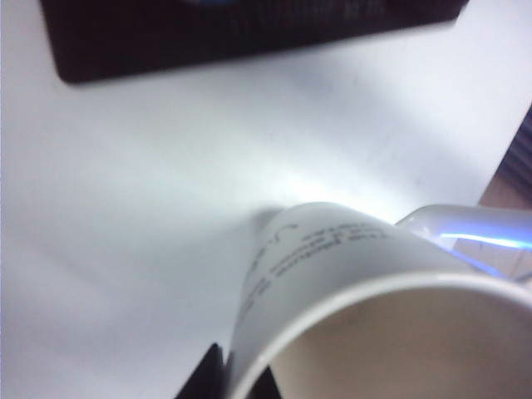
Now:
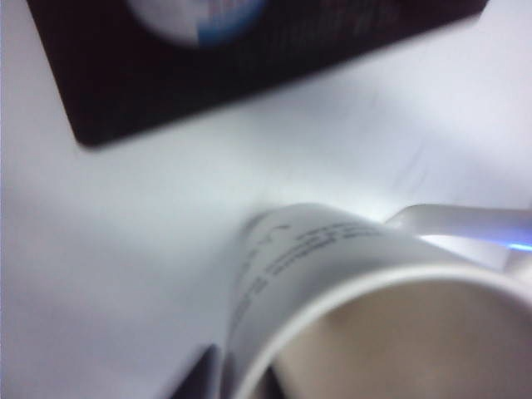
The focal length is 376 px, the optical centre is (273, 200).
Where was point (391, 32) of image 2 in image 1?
[378, 23]
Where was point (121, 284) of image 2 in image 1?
[90, 228]
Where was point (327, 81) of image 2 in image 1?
[315, 57]
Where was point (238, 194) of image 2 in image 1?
[219, 152]
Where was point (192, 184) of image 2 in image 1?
[174, 137]
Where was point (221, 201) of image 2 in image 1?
[202, 157]
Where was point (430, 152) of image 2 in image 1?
[398, 139]
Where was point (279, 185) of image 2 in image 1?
[260, 150]
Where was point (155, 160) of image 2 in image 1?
[139, 107]
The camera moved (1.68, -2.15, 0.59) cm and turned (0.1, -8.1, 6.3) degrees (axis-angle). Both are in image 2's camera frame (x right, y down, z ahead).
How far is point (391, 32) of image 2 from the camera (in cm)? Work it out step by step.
Match in image 1: (378, 23)
Lens distortion: small
With the camera's turn undone = (378, 23) rotated by (-0.1, 8.1, -6.3) degrees = (416, 1)
Disparity in y = 1 - 32 = -31 px
Pixels from centre = 1 - 200 = -199 px
Depth = (focal length · move down - pixels from centre · move ahead) / disparity = (376 · (-2.15) - (-199) · 0.59) / (-31) = (-808.4 - (-117.41)) / (-31) = -690.99 / (-31) = 22.3 cm
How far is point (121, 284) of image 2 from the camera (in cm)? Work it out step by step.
Match in image 1: (90, 228)
Lens distortion: small
With the camera's turn undone = (90, 228) rotated by (-0.1, 8.1, -6.3) degrees = (156, 243)
Disparity in y = 243 - 284 = -41 px
Pixels from centre = 243 - 200 = 43 px
Depth = (focal length · move down - pixels from centre · move ahead) / disparity = (376 · (-2.15) - 43 · 0.59) / (-41) = (-808.4 - 25.37) / (-41) = -833.77 / (-41) = 20.3 cm
